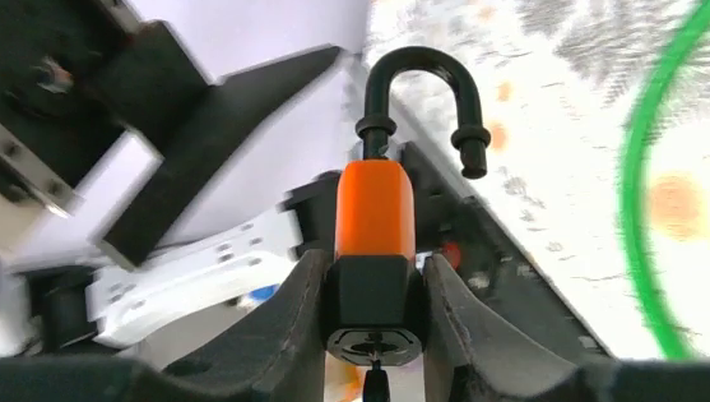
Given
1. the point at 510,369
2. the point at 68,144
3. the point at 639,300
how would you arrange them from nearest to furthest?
the point at 510,369 → the point at 68,144 → the point at 639,300

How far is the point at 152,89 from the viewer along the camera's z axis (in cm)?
23.9

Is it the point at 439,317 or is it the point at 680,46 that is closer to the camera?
the point at 439,317

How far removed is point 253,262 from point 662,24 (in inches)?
13.74

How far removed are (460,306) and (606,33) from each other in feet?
0.96

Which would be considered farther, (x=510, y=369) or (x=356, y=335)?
(x=356, y=335)

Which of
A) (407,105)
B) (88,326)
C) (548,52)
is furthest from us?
(407,105)

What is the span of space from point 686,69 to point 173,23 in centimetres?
55.8

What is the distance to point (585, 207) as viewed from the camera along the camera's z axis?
0.36m

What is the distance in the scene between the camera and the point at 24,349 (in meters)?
0.48

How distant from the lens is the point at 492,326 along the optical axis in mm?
92

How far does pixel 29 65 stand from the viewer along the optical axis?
203mm

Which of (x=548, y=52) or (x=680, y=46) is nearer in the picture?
(x=680, y=46)

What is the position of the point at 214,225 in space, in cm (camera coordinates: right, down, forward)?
(-21.0, 3.6, 84.3)

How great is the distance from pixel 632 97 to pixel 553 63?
75mm

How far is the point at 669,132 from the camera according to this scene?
29.5 cm

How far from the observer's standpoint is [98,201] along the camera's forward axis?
0.75 m

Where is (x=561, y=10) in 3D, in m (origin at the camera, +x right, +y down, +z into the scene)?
(0.140, -0.128, 0.364)

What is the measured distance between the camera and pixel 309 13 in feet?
2.31

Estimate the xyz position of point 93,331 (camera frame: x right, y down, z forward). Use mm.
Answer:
(-221, 110, 478)

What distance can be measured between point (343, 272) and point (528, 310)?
35.5 cm

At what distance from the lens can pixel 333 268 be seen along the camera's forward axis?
0.12 metres

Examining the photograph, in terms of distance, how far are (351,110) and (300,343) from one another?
28.15 inches
